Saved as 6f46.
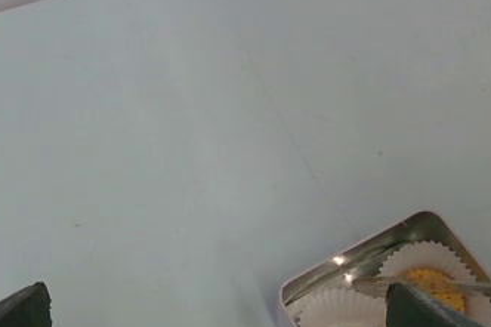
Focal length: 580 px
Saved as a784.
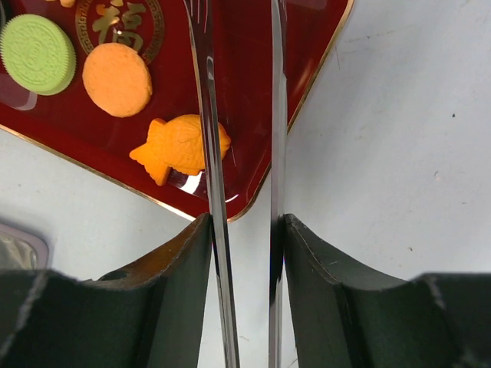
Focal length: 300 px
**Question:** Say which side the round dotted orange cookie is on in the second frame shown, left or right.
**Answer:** left

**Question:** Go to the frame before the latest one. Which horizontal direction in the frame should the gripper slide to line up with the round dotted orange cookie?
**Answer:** right

